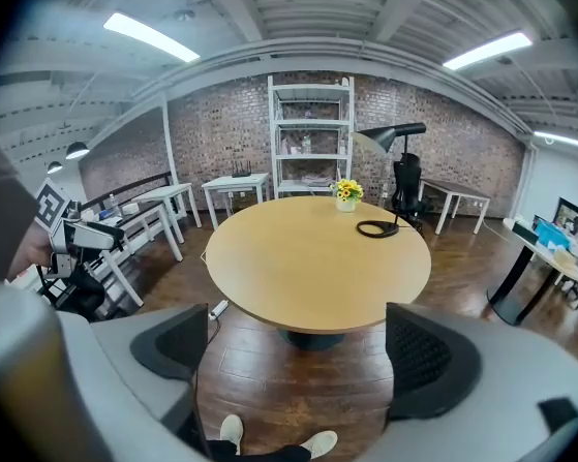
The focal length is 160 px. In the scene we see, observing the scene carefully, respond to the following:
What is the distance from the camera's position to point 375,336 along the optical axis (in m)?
0.901

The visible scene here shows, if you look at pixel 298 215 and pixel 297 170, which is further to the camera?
pixel 297 170

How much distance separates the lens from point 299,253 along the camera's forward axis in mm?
566

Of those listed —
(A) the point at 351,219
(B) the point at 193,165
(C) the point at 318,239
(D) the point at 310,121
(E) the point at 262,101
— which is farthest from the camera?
(B) the point at 193,165

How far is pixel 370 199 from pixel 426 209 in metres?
1.097

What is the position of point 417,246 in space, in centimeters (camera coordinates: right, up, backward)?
(53.9, -6.6, -53.7)

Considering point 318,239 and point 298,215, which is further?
point 298,215

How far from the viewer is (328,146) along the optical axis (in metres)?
2.476

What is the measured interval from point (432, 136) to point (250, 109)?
348.4 cm

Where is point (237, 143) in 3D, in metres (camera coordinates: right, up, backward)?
(-0.976, 1.630, -2.629)

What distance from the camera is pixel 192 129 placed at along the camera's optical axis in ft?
8.407

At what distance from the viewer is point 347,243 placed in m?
0.603

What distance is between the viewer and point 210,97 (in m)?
2.251

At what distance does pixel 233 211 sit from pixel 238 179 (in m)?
1.180

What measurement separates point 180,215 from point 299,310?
3942mm

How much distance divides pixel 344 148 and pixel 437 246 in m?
2.022

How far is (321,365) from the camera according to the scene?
0.793 m

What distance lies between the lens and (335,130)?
2336mm

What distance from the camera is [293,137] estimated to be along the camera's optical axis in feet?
8.143

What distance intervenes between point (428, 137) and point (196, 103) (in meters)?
4.546

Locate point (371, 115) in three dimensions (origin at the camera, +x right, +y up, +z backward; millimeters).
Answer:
(1403, 2020, -2120)

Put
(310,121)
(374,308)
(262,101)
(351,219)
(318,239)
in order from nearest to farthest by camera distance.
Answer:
(374,308) → (318,239) → (351,219) → (310,121) → (262,101)
